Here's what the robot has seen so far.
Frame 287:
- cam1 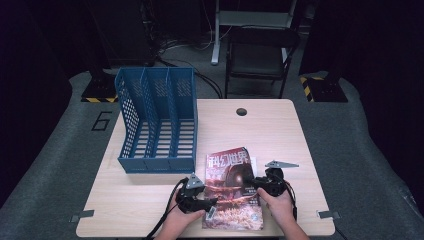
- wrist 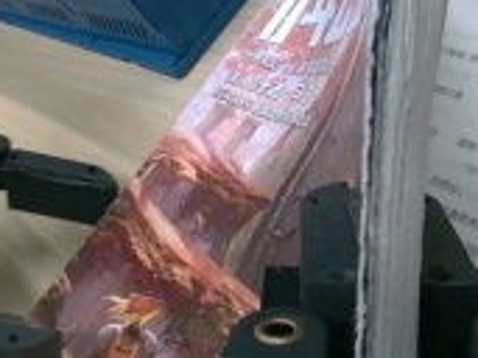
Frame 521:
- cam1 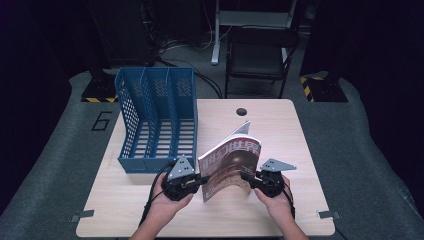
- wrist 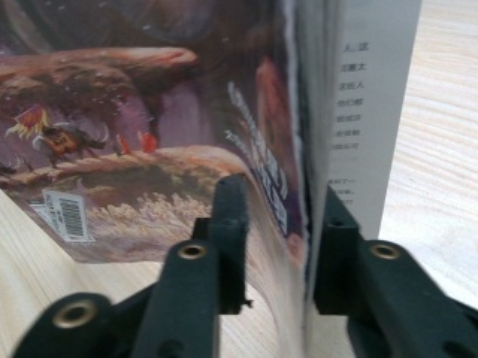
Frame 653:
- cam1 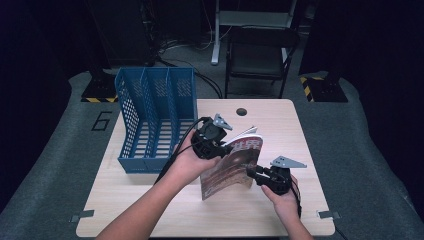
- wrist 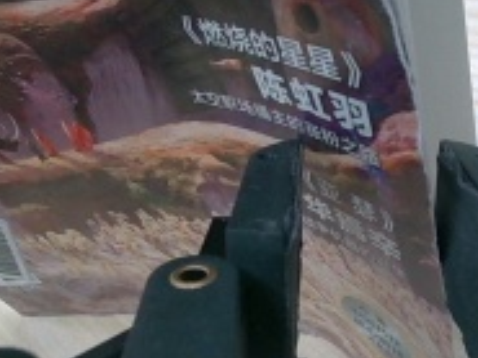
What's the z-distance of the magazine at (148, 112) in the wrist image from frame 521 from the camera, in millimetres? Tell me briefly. 97 mm or so.
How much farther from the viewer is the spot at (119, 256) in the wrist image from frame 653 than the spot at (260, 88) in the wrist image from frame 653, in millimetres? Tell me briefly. It's 97 mm farther away.
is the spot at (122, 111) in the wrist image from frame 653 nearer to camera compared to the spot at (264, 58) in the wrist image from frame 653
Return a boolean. false
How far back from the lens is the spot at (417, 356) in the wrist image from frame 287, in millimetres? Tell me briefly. It's about 75 mm away.
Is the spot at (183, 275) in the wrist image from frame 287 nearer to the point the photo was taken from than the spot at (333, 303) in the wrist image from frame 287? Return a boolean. false
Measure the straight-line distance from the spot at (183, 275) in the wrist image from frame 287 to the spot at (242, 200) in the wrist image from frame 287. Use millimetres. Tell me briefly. I'd say 29 mm.
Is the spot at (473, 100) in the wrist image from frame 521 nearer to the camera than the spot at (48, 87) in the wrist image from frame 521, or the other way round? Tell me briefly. It's the spot at (48, 87) in the wrist image from frame 521.
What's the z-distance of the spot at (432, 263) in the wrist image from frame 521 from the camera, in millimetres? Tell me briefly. That's 164 mm.
